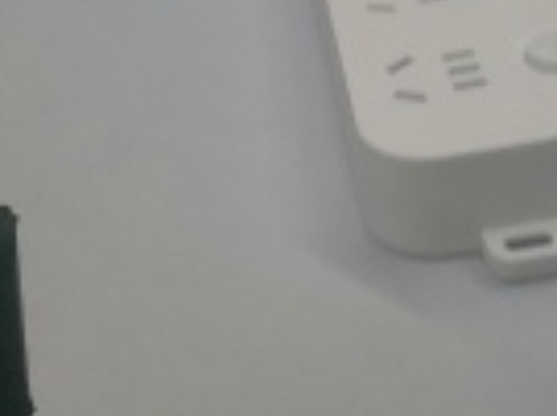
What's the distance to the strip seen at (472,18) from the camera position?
22.9 centimeters
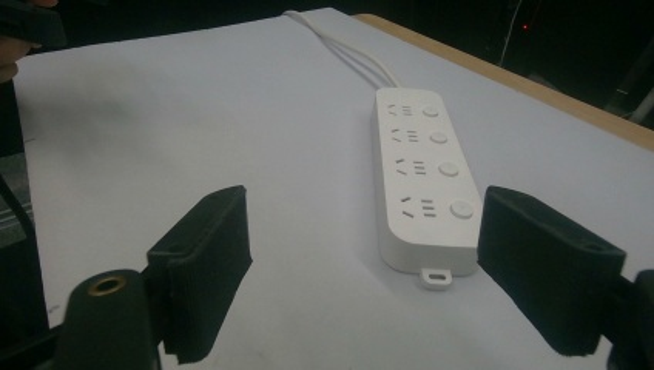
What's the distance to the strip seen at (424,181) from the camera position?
24.0 centimeters
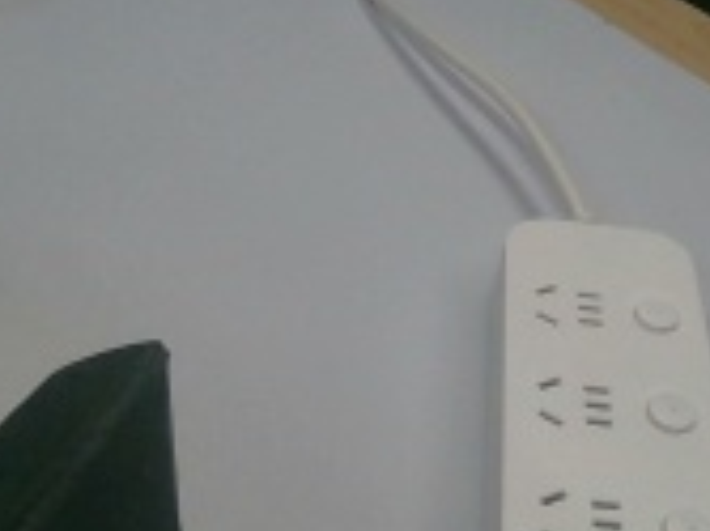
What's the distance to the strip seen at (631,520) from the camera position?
23.7 centimeters
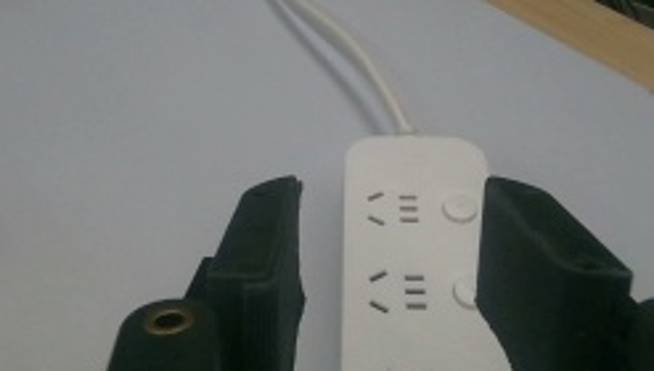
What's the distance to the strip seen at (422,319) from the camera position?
21.4 centimeters
